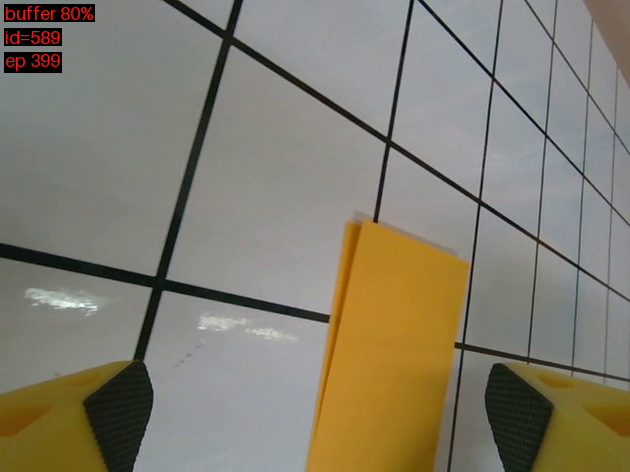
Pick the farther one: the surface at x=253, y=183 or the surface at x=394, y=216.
Between the surface at x=394, y=216 and the surface at x=253, y=183, the one that lies farther from the camera is the surface at x=394, y=216.

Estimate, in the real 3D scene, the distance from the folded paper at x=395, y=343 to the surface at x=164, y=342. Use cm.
Straight-line distance, the folded paper at x=395, y=343 to the surface at x=164, y=342: 12.4 cm.

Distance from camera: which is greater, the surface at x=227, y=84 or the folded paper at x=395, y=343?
When the surface at x=227, y=84 and the folded paper at x=395, y=343 are compared by camera distance, the farther is the folded paper at x=395, y=343.

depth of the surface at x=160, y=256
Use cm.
The distance between the lens and the surface at x=160, y=256 is 13.5 cm.

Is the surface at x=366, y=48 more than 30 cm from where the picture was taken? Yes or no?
no

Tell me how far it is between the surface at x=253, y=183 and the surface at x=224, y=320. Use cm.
Measured in 3D, the distance from the surface at x=253, y=183 to the surface at x=224, y=320 is 5.6 cm.

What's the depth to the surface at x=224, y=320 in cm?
In camera coordinates, the surface at x=224, y=320 has a depth of 14.9 cm.

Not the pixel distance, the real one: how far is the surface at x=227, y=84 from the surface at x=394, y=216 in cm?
The straight-line distance between the surface at x=227, y=84 and the surface at x=394, y=216 is 11.0 cm.

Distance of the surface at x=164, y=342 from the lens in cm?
The photo places the surface at x=164, y=342 at a depth of 13.5 cm.

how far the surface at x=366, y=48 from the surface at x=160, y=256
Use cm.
Measured point to point, the surface at x=366, y=48 and the surface at x=160, y=256 are 15.2 cm apart.

